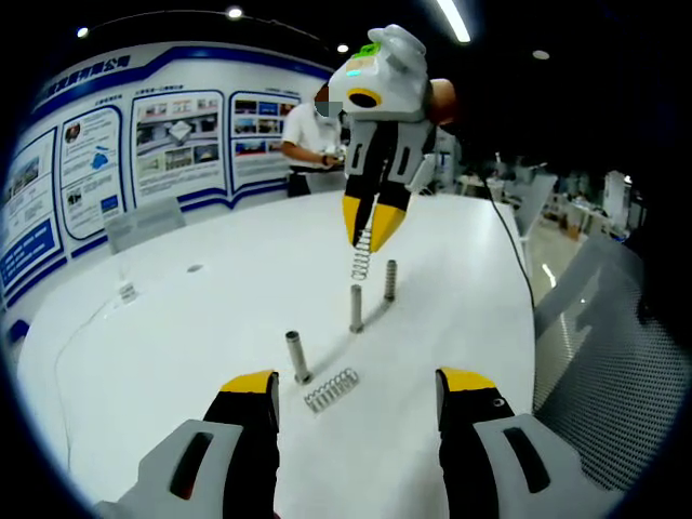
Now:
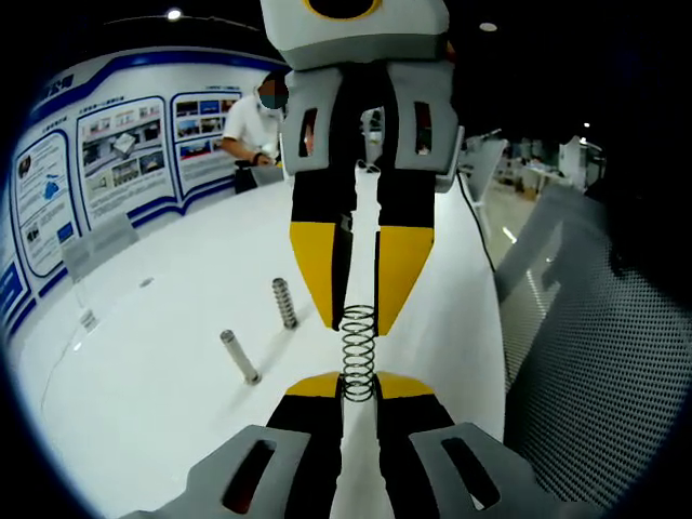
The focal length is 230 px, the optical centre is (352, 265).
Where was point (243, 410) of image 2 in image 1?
[290, 406]
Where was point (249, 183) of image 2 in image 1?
[302, 189]
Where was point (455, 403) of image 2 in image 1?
hidden
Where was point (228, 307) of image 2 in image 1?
[282, 307]
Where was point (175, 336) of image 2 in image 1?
[223, 325]
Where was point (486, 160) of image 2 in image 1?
[536, 194]
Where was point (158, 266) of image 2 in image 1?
[207, 254]
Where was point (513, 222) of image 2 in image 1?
[553, 259]
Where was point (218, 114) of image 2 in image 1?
[276, 116]
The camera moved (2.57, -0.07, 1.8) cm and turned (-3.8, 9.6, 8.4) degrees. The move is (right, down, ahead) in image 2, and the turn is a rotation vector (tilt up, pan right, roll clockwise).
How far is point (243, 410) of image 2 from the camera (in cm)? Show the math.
In image 1: (290, 406)
Lens distortion: too large to triangulate
Depth ≈ 14.6 cm
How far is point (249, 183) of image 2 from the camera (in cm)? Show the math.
In image 1: (302, 189)
Lens distortion: too large to triangulate
Depth ≈ 137.5 cm
